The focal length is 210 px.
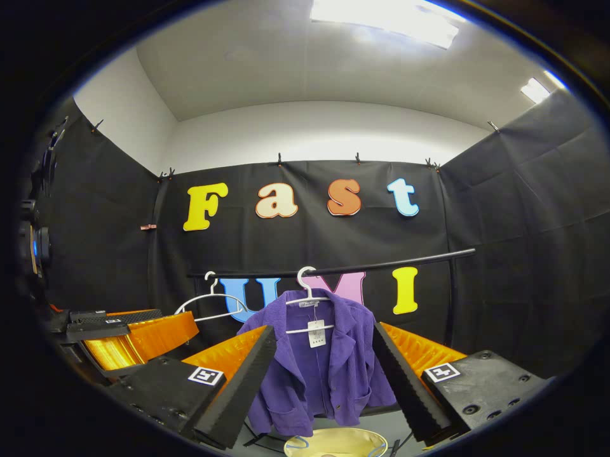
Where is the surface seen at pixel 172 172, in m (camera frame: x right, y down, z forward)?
(-0.905, -0.428, 1.114)

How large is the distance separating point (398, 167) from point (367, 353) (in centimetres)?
129.0

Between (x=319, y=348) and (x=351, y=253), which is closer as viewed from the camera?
(x=319, y=348)

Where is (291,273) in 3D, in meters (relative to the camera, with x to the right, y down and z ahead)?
(-0.036, 0.133, 0.512)

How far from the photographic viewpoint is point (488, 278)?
28.44 inches

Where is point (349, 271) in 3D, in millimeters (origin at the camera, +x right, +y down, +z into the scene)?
(103, 113, 453)

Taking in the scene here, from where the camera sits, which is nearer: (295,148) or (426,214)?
(426,214)

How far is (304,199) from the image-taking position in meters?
1.105

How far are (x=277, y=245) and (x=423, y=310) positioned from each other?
0.880 m

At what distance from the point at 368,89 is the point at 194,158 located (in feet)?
6.855

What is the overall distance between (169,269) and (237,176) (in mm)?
721

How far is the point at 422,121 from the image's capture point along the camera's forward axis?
2011 millimetres

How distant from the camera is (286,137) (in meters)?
1.711

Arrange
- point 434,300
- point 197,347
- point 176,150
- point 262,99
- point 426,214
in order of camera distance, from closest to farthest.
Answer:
point 197,347
point 434,300
point 426,214
point 176,150
point 262,99

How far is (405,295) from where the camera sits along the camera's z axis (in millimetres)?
914

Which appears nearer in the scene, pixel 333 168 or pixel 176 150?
pixel 333 168

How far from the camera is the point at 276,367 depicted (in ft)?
1.231

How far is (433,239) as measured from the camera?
1068mm

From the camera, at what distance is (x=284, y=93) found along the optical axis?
1.781 metres

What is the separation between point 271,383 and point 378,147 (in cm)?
207.1

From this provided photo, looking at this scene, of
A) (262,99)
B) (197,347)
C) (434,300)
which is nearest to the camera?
(197,347)

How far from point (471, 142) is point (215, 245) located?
3.539 metres

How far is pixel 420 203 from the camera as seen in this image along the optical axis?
1154 mm
